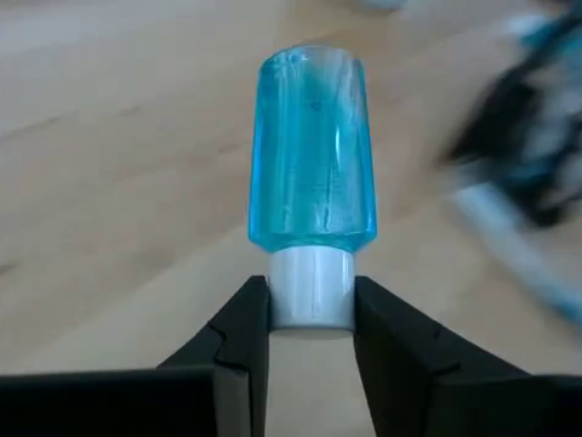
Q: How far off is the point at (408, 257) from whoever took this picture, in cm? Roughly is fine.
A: 20 cm
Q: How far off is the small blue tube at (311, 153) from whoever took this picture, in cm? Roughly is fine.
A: 10 cm
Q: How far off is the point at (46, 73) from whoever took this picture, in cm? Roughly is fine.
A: 20 cm
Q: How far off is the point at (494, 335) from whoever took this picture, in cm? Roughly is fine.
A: 19 cm
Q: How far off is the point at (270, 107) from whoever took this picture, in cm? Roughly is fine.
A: 11 cm
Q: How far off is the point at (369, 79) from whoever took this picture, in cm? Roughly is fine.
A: 29 cm
